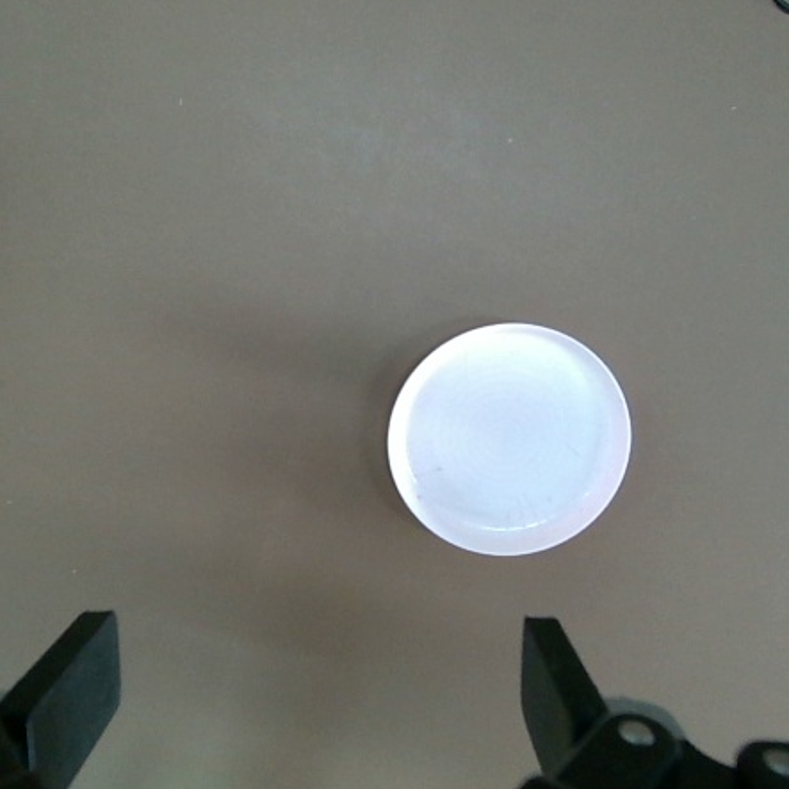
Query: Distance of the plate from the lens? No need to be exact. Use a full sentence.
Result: The depth of the plate is 54 centimetres.
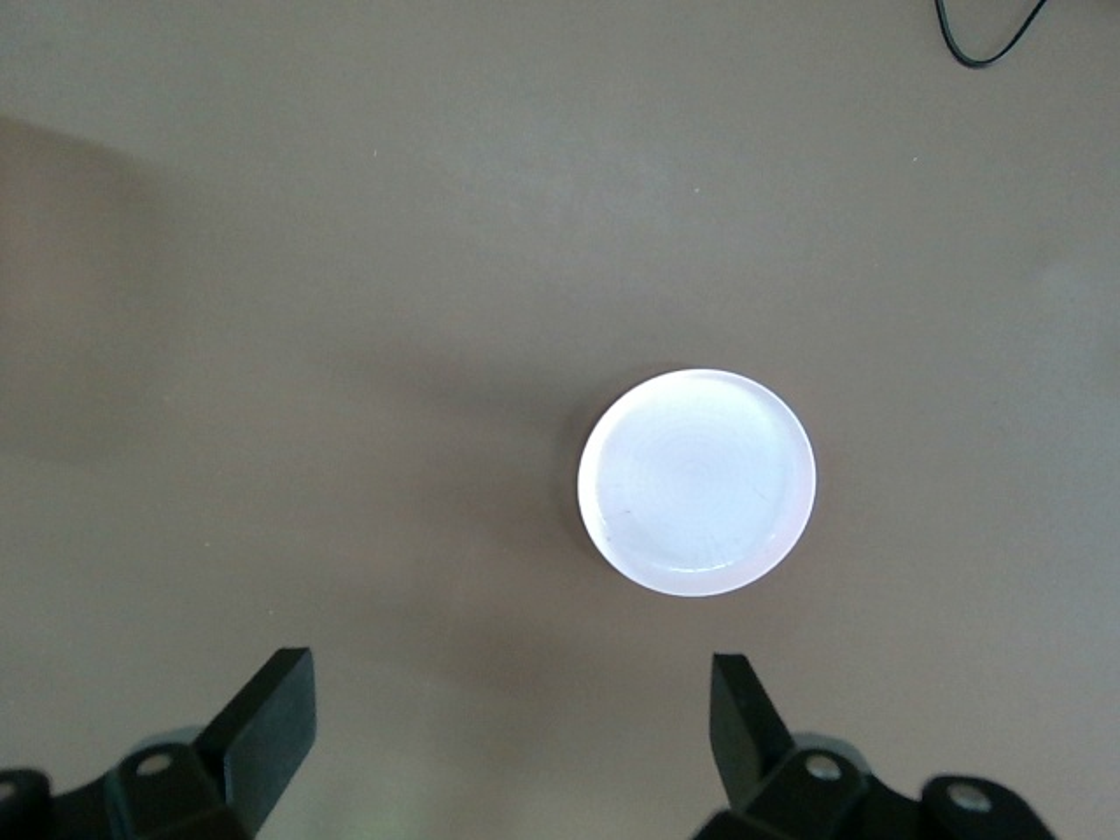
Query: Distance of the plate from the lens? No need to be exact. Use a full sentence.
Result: The depth of the plate is 54 centimetres.
